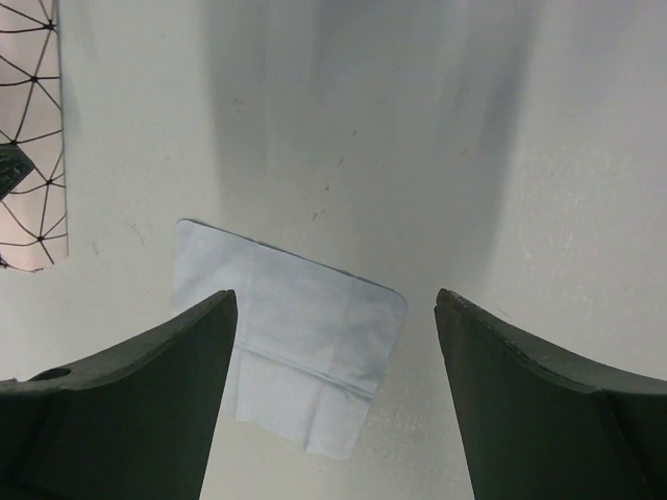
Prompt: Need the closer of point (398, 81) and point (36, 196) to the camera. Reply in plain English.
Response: Between point (398, 81) and point (36, 196), the one closer to the camera is point (398, 81).

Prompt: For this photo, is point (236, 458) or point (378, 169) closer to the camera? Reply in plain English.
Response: Point (236, 458) and point (378, 169) differ in depth, and the closer of them is point (378, 169).

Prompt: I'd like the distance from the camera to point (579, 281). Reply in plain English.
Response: The estimated depth of point (579, 281) from the camera is 17.9cm.

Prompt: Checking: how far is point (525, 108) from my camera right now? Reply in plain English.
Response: In this image, the depth of point (525, 108) is roughly 16.2cm.

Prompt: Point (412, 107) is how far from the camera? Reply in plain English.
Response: Seen from the camera, point (412, 107) lies at a depth of 17.5cm.

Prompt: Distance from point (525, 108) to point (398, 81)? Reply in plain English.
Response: The real-world distance between point (398, 81) and point (525, 108) is approximately 5.2cm.

